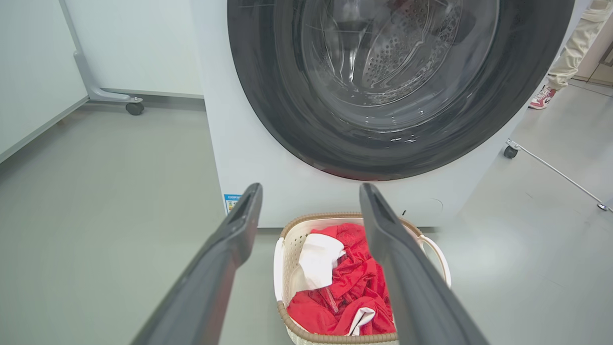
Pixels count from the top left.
The real-world distance between the surface at (119, 172) and the surface at (289, 95) is approximately 73.6 cm.
The vector from the surface at (130, 262) to the surface at (316, 156) has a length of 51.0 cm.
Of the two, the surface at (169, 28) and the surface at (119, 172), the farther is the surface at (169, 28).
From the lens, the surface at (202, 22) is about 35.3 cm away.
Looking through the camera, the surface at (316, 156) is about 46.1 cm away.
